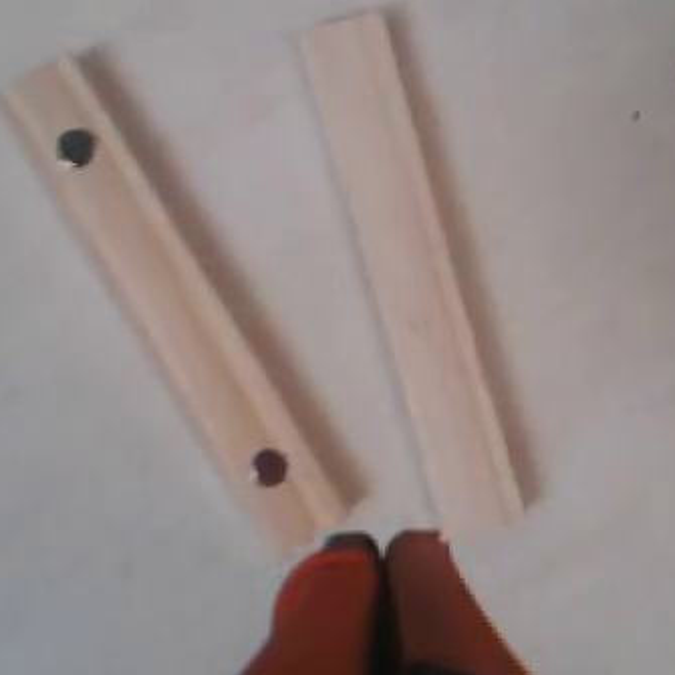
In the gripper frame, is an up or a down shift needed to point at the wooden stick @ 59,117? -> up
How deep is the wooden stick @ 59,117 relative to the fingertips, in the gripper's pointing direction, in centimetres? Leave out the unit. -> 10.4
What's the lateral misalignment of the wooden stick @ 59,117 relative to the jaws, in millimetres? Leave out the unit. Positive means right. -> -66
